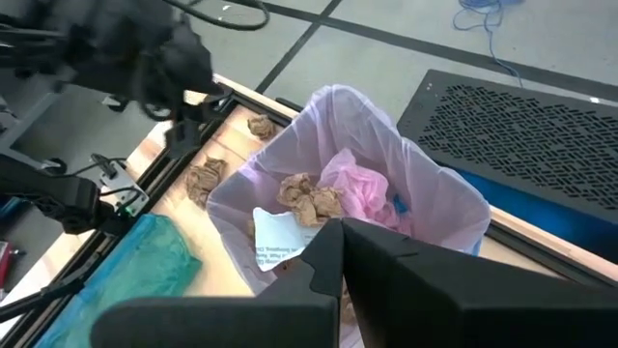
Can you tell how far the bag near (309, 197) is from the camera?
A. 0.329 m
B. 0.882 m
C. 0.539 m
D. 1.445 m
A
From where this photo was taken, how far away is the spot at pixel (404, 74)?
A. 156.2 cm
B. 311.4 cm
A
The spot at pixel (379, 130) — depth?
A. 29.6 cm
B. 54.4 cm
A
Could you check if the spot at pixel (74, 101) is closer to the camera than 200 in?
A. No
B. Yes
B
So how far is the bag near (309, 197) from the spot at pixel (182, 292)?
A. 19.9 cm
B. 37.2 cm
B
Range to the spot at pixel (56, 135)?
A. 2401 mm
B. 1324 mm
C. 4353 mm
A
